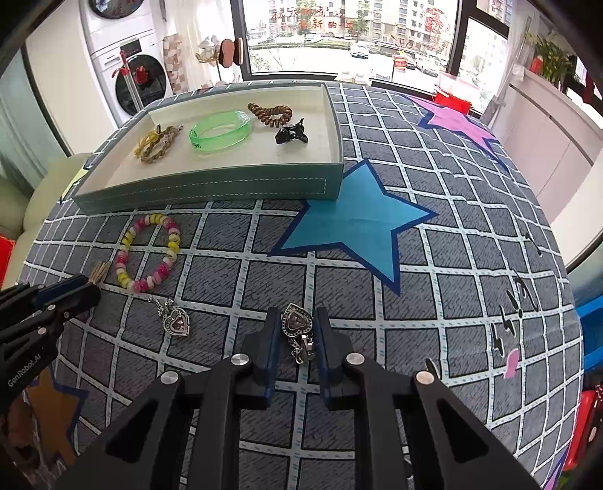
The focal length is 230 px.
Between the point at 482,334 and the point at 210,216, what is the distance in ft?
0.723

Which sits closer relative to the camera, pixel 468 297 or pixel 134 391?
pixel 134 391

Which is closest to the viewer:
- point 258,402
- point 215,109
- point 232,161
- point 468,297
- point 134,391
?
point 258,402

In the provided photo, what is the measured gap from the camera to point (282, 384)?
4.34 inches

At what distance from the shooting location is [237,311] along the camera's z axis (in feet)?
0.436

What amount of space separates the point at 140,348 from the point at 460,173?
33.3 cm

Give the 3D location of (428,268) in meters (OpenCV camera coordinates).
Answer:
(0.093, 0.007, 0.142)

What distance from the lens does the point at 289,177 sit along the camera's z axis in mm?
157

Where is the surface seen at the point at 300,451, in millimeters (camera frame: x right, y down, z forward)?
(3, 102, 90)

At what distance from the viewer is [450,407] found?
4.5 cm

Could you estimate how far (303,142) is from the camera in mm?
217

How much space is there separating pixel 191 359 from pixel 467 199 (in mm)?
266

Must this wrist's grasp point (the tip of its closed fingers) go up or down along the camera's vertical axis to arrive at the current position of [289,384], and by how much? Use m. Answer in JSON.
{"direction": "down", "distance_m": 0.031}

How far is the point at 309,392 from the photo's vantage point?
10.7 cm

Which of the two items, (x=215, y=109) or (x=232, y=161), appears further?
(x=215, y=109)

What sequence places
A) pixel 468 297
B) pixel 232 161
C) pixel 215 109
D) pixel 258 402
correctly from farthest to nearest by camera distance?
pixel 215 109, pixel 232 161, pixel 468 297, pixel 258 402

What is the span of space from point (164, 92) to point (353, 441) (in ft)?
6.627

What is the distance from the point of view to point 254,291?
5.48 inches

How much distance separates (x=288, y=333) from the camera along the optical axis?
4.78 inches

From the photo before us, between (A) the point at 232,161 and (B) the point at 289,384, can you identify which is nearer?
(B) the point at 289,384

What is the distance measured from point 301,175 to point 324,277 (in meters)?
0.072

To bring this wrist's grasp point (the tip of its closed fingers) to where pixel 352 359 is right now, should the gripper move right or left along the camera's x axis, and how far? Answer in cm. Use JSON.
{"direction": "right", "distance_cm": 1.9}

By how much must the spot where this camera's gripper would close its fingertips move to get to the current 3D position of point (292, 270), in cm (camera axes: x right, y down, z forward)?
(-0.3, -2.9, 1.7)

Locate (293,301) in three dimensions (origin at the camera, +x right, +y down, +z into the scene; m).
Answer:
(-0.001, 0.026, 0.136)

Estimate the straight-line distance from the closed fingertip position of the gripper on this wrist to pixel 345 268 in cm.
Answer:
4.5

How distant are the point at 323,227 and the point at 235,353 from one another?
0.102m

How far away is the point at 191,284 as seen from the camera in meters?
0.143
